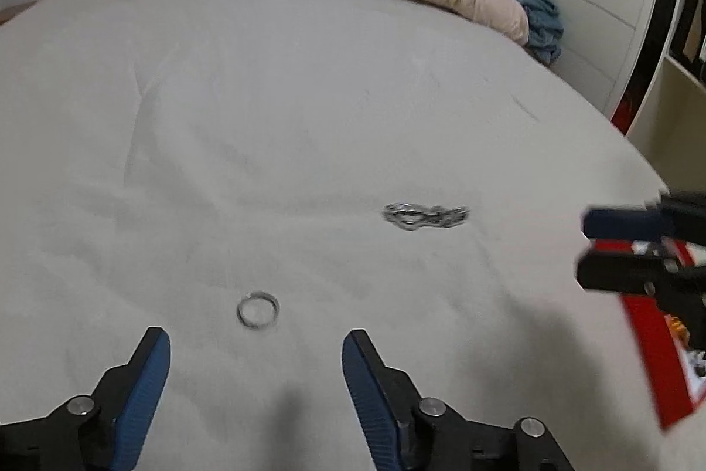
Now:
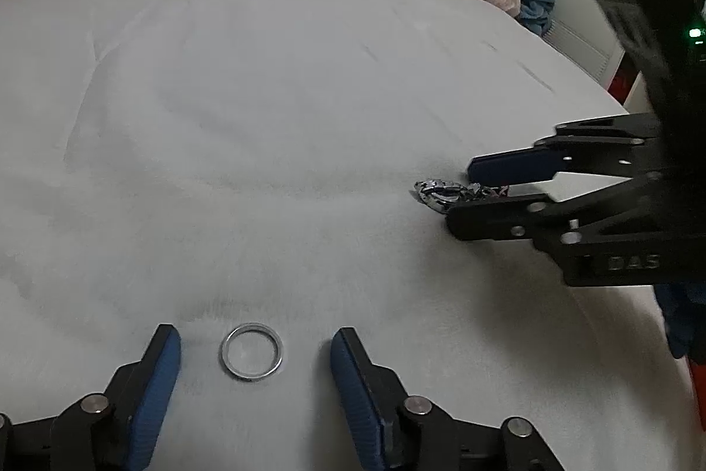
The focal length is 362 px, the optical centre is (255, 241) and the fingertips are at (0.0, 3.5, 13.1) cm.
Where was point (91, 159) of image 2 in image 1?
[144, 179]
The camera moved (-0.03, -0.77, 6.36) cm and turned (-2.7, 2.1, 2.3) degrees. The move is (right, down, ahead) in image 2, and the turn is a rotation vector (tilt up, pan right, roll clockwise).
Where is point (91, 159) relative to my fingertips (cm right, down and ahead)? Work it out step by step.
In image 1: (144, 179)
Lens distortion: too large to triangulate
Depth by eye ≈ 17.8 cm
Right of the camera ≈ -8.9 cm
Down from the camera ≈ -4.4 cm
From the fingertips = (right, down, depth) − fingertips = (-8.9, -4.4, 17.8) − (0.0, 3.5, 13.1) = (-8.9, -7.9, 4.7) cm
Between the fingers? no
